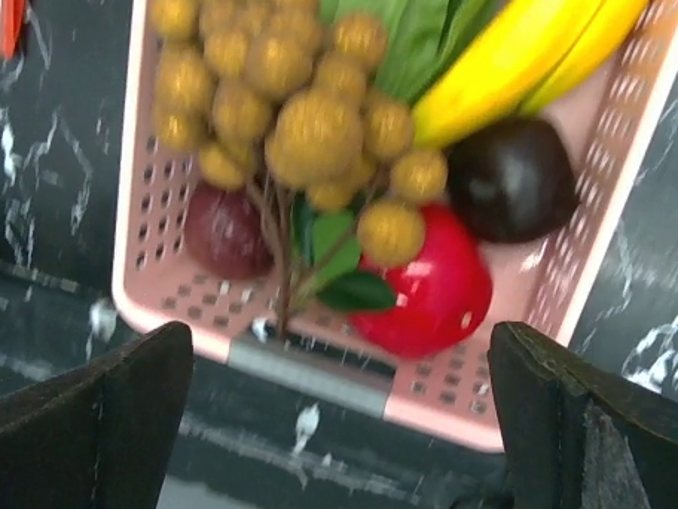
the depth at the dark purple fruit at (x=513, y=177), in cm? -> Approximately 24.6 cm.
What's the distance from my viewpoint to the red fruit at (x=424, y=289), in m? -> The camera is 0.256 m from the red fruit at (x=424, y=289).
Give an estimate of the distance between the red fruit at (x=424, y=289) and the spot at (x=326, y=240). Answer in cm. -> Roughly 4.9 cm in a straight line.
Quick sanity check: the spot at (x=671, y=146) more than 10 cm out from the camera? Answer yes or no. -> Yes
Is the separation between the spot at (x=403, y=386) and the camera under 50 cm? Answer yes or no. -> Yes
